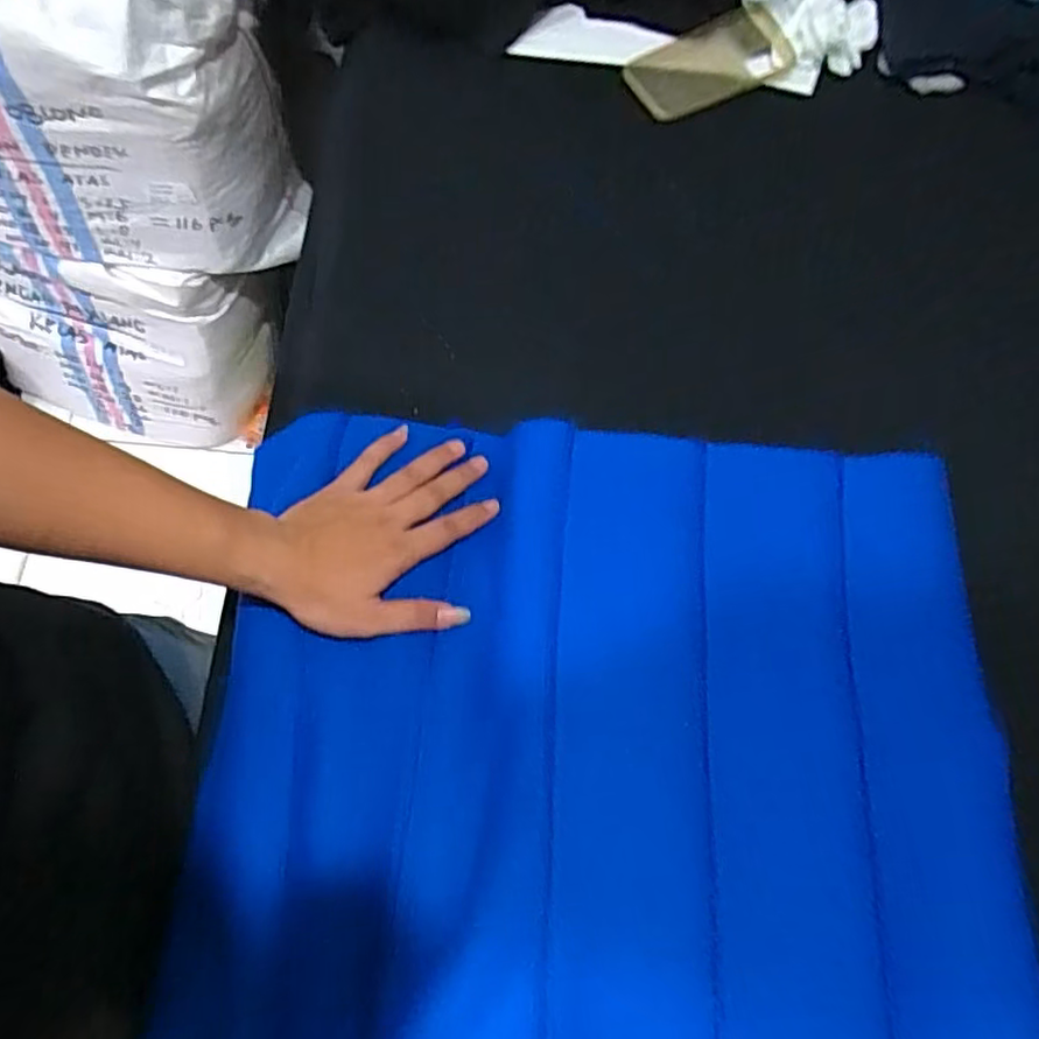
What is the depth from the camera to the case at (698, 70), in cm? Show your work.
Edge pixels: (640, 104), (782, 33)
Actual size across the view: about 15.9 cm
Size in pixels = sqrt((782 - 640)^2 + (104 - 33)^2) = 159 px
Focal length: about 730 px
Depth = focal length * actual size / size in pixels = 730 * 15.9 / 159 = 73.0 cm
